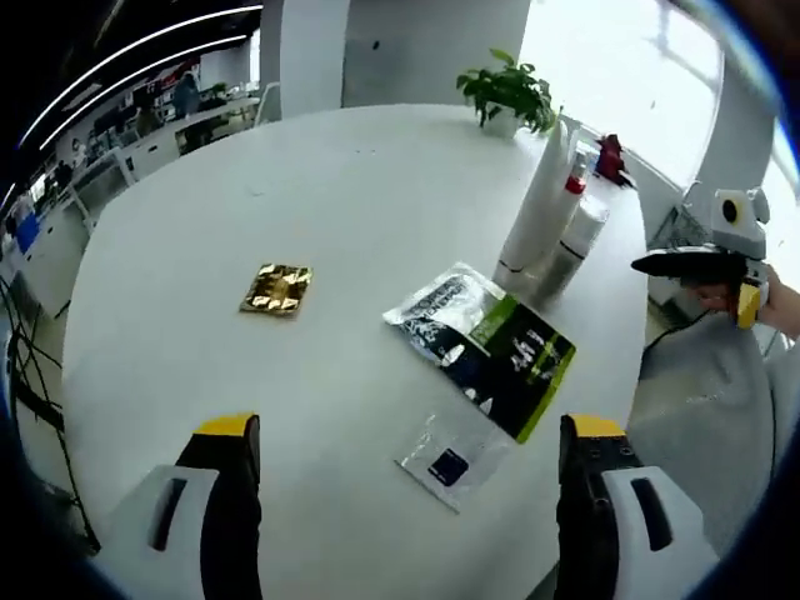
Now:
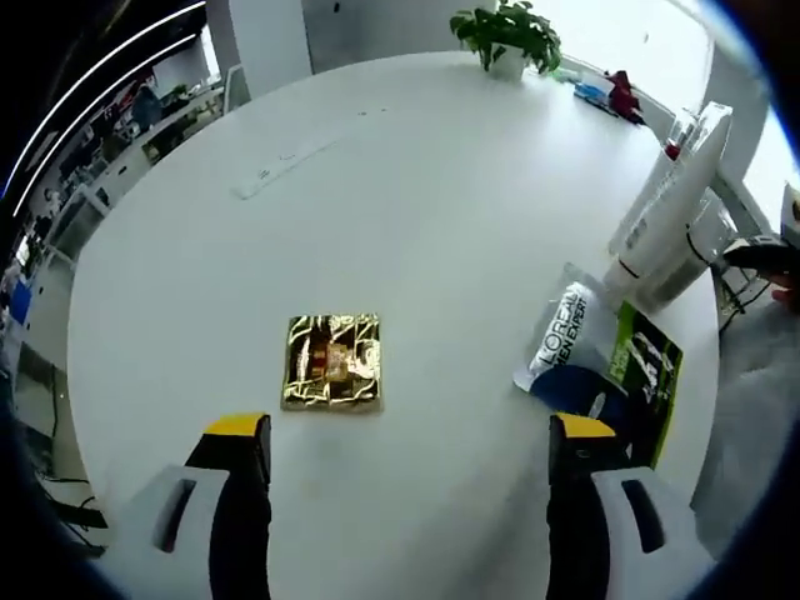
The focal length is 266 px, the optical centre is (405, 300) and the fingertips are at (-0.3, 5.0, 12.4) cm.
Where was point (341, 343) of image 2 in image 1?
[286, 281]
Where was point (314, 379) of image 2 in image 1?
[263, 296]
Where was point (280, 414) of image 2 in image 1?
[237, 312]
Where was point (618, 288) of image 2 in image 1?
[501, 282]
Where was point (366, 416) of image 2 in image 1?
[287, 319]
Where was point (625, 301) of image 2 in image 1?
[509, 295]
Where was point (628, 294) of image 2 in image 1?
[513, 290]
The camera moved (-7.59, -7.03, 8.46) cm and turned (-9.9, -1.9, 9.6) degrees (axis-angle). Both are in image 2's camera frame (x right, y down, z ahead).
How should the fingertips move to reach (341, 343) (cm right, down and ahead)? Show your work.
In image 1: (286, 281)
Lens distortion: small
Corrected for the turn = (286, 281) rotated by (9.9, 1.9, -9.6) degrees = (289, 254)
Parallax in y = 254 - 343 = -89 px
Pixels from centre = 254 - 300 = -46 px
Depth = (focal length * move down - pixels from centre * move ahead) / parallax = (266 * (-7.03) - (-46) * 8.46) / (-89) = (-1869.98 - (-389.16)) / (-89) = -1480.82 / (-89) = 16.6 cm
Right of the camera ~ -4.2 cm
Down from the camera ~ 2.8 cm
From the fingertips = (right, down, depth) - fingertips = (-4.2, 2.8, 16.6) - (-0.3, 5.0, 12.4) = (-3.9, -2.2, 4.2) cm
Would closing now pinch that exact spot? no
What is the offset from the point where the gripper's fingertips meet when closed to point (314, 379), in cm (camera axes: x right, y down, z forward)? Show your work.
In image 1: (263, 296)
Lens distortion: small
Corrected for the turn = (263, 296) rotated by (9.9, 1.9, -9.6) degrees = (270, 273)
Parallax in y = 273 - 379 = -106 px
Pixels from centre = 273 - 300 = -27 px
Depth = (focal length * move down - pixels from centre * move ahead) / parallax = (266 * (-7.03) - (-27) * 8.46) / (-106) = (-1869.98 - (-228.42)) / (-106) = -1641.56 / (-106) = 15.5 cm
Right of the camera ~ -5.8 cm
Down from the camera ~ 5.0 cm
From the fingertips = (right, down, depth) - fingertips = (-5.8, 5.0, 15.5) - (-0.3, 5.0, 12.4) = (-5.5, 0.0, 3.1) cm
Would closing now pinch that exact spot? no
